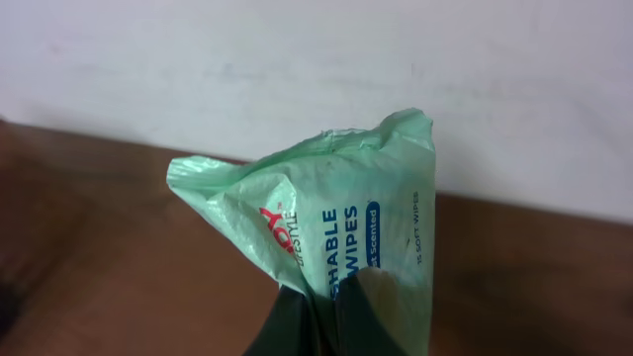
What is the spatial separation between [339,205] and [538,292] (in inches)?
12.42

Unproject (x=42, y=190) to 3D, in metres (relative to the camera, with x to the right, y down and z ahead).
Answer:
(-0.419, 0.021, 0.490)

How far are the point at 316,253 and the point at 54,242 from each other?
1.581 ft

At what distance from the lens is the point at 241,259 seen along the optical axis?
1.198 ft

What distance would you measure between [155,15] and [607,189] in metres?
0.47

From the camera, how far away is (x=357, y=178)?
0.09 metres

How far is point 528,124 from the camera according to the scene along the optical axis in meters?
0.28

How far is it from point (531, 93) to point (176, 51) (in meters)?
0.35

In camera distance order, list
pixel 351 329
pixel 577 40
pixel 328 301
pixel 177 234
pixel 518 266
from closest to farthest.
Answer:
pixel 351 329, pixel 328 301, pixel 577 40, pixel 518 266, pixel 177 234

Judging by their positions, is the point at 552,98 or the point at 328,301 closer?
the point at 328,301

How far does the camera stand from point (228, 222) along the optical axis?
0.287ft

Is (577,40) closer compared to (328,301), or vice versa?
(328,301)

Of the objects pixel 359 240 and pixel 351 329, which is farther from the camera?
pixel 359 240

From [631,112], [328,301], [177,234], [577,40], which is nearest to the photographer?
[328,301]

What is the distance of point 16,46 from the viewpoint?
457 millimetres

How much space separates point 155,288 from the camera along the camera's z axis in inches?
13.98

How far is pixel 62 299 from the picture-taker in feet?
1.18

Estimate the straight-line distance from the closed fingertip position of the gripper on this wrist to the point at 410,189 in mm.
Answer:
43

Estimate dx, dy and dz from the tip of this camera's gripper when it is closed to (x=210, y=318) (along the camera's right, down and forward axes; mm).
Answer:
(-105, 110, 229)

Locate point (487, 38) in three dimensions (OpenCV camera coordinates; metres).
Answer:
(0.130, -0.104, 0.238)

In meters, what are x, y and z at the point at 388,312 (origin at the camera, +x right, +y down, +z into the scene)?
(0.022, 0.041, 0.096)

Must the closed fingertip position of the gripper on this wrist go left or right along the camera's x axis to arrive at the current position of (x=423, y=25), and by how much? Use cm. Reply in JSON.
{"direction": "right", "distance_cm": 8.6}

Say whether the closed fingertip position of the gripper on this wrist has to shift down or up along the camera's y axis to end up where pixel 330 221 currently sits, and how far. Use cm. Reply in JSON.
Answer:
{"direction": "up", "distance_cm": 2.3}

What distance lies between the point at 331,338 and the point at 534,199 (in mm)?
340

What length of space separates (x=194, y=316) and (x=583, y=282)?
0.38m

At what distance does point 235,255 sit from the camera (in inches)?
14.56

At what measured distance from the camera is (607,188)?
0.29 m
